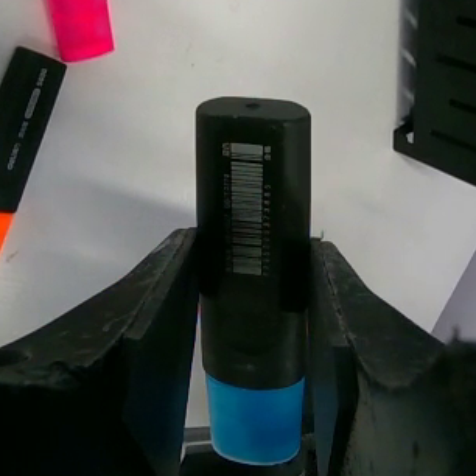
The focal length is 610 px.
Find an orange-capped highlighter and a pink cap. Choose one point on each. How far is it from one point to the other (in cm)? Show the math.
Orange-capped highlighter: pixel (8, 143), depth ≈ 26.5 cm
Pink cap: pixel (78, 11), depth ≈ 26.2 cm
Difference in the image plane ≈ 6.5 cm
Depth difference = 26.5 − 26.2 = 0.3 cm
Straight-line distance = √(difference in the image plane² + depth difference²) = √(6.5² + 0.3²) = 6.5 cm
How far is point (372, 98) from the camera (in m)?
0.460
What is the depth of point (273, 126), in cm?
12.4
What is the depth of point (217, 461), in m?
0.484
